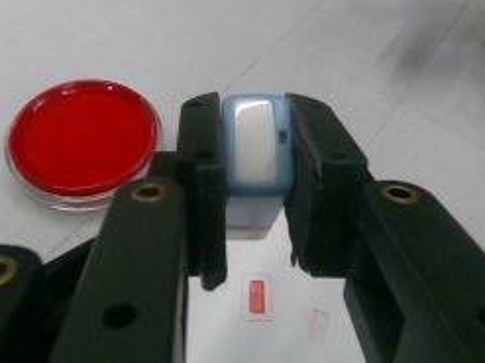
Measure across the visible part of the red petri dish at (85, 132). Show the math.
Actual size ≈ 7.7 cm
Edges: (25, 188), (136, 95)
Apparent size = √((136 − 25)² + (188 − 95)²) = 145 px
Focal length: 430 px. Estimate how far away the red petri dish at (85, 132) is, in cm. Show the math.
Depth = focal length × actual size / apparent size = 430 × 7.7 / 145 = 22.8 cm
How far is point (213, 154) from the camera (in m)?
0.09
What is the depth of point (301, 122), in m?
0.10
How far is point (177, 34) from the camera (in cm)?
29.5
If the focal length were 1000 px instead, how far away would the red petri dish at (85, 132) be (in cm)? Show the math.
Depth = focal length × actual size / apparent size = 1000 × 7.7 / 145 = 53.1 cm
